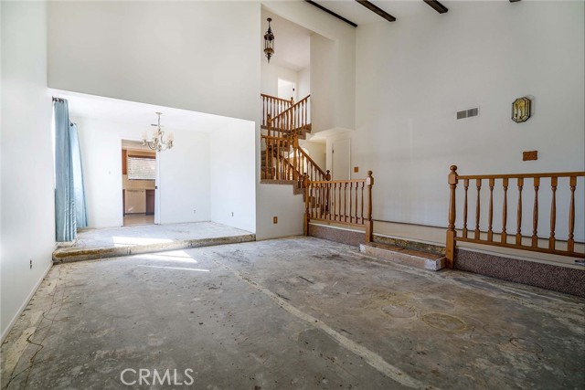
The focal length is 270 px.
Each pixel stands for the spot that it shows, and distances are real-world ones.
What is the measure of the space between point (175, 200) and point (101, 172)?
1858mm

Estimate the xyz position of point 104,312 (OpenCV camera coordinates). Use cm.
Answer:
(-170, 107, 243)

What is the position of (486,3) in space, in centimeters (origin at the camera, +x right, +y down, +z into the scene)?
(349, -345, 483)

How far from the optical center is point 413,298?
2.77 meters

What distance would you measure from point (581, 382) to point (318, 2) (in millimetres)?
7426

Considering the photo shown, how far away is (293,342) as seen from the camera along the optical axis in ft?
6.50

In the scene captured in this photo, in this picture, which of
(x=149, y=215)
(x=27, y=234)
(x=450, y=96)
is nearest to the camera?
(x=27, y=234)

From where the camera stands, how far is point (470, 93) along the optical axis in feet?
16.8

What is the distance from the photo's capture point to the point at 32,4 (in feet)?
9.41

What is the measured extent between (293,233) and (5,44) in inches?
208

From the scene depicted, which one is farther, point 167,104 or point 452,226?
point 167,104

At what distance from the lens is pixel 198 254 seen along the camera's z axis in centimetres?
458

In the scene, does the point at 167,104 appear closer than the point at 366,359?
No

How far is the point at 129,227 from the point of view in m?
6.69

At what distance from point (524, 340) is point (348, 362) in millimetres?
1382

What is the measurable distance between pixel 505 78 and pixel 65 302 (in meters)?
6.98

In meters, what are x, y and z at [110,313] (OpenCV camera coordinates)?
(-1.64, 1.07, 2.41)

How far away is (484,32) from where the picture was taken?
4.89 m

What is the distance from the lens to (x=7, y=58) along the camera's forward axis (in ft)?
7.22

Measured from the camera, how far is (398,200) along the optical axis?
632 cm

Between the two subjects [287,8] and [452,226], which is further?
[287,8]

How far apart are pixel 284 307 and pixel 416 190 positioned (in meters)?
4.58

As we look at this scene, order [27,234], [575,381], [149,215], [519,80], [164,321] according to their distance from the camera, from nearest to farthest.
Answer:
[575,381]
[164,321]
[27,234]
[519,80]
[149,215]
